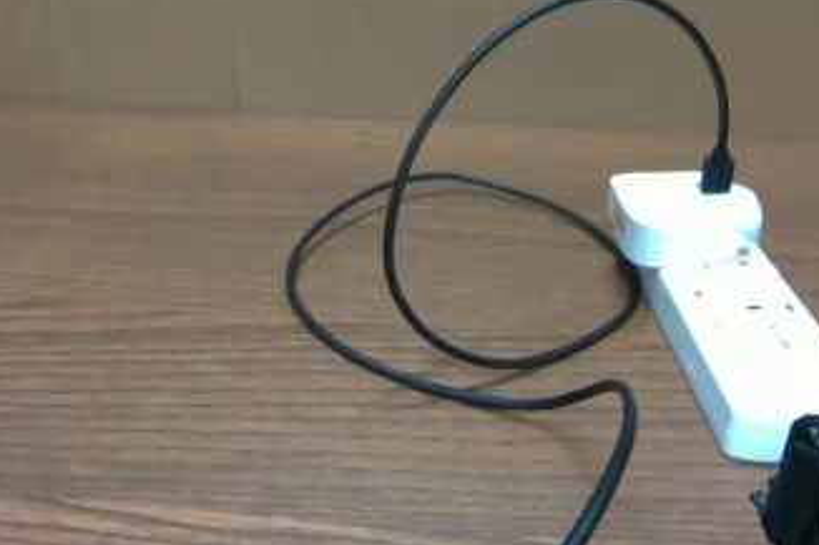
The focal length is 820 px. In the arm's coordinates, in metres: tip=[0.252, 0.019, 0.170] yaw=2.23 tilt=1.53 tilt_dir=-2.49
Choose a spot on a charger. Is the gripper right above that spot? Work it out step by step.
Charger: at (762, 362)
Going straight down, the gripper lands: below the image
Offset right in the image ~ 0.160 m
Offset up in the image ~ 0.198 m
Image right, in the arm's axes = (cos(yaw), sin(yaw)) = (cos(2.23), sin(2.23)) = (-0.612, 0.790)
Image up, in the arm's axes = (-sin(yaw), cos(yaw)) = (-0.790, -0.612)
Move = offset right * image right + offset up * image up = 0.160 * (-0.612, 0.790) + 0.198 * (-0.790, -0.612) = (-0.254, 0.005) m
New position = tip + move = (0.252, 0.019) + (-0.254, 0.005) = (-0.002, 0.024) m
Length of the move = sqrt((-0.254)**2 + 0.005**2) = 0.254 m
Lined up (within 0.02 m)? 0.254 >= 0.02, so no
